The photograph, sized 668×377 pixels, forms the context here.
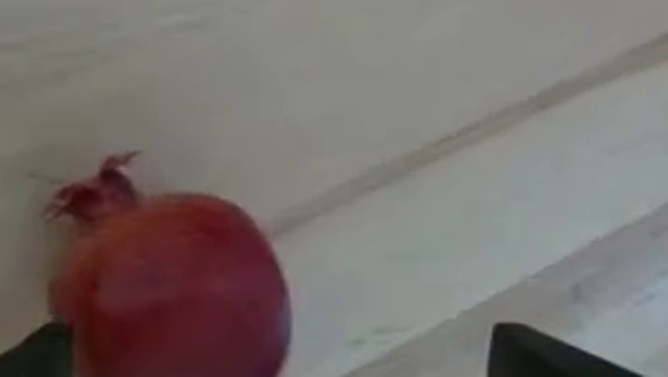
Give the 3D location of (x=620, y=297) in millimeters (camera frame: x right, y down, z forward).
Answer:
(82, 32, 224)

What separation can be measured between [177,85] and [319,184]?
41mm

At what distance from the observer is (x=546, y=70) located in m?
0.194

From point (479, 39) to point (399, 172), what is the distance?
0.037 meters

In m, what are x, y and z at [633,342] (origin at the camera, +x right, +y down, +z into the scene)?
(0.088, 0.046, 0.231)

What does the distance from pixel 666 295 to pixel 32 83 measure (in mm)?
193

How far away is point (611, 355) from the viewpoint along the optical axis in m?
0.227

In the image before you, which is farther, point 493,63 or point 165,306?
point 493,63

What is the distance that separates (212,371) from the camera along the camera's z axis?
12.3 cm

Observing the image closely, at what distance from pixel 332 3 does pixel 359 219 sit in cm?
5.1

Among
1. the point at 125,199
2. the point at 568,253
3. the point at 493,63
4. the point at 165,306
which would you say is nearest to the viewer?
the point at 165,306

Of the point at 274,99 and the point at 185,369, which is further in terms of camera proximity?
the point at 274,99

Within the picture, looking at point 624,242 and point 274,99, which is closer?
point 274,99

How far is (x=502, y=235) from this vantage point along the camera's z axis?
0.651ft

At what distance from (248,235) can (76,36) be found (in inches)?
2.07

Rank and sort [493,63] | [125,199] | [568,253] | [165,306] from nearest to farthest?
[165,306] → [125,199] → [493,63] → [568,253]

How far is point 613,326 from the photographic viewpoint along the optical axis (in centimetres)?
22.5

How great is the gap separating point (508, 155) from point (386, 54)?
0.148ft

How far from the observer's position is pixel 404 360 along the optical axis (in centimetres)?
19.2

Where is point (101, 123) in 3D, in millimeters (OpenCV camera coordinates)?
(-48, -13, 143)

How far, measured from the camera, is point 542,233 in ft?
0.672

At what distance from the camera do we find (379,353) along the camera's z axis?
0.188 m

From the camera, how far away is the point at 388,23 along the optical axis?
0.559 feet
